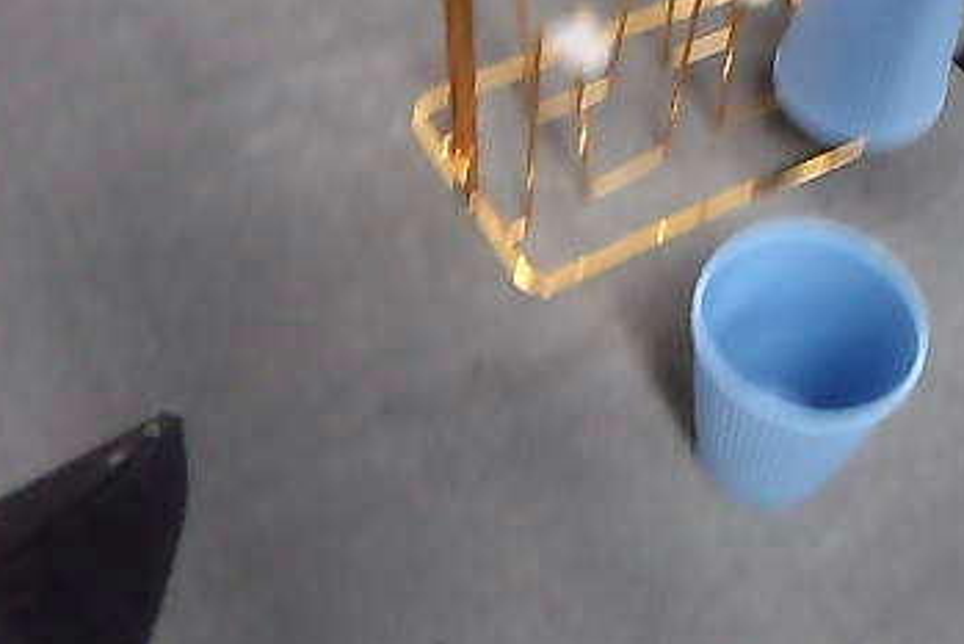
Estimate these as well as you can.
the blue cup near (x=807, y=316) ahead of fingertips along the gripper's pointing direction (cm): 33.6
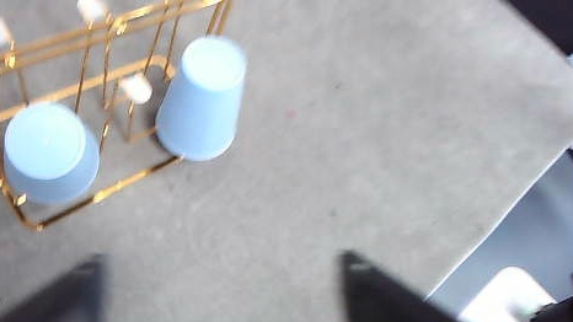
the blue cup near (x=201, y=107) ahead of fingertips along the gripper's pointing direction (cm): 36.4
